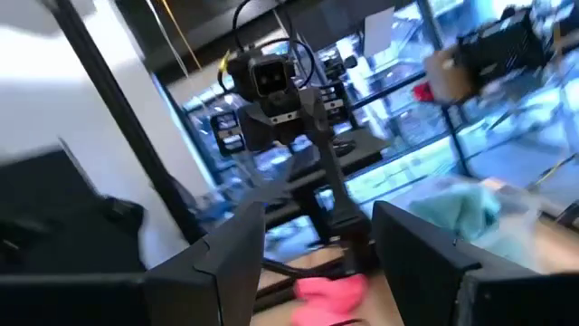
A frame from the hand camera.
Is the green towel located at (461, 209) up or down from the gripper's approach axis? down
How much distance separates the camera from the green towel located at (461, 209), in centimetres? 46.4
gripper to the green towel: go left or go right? right
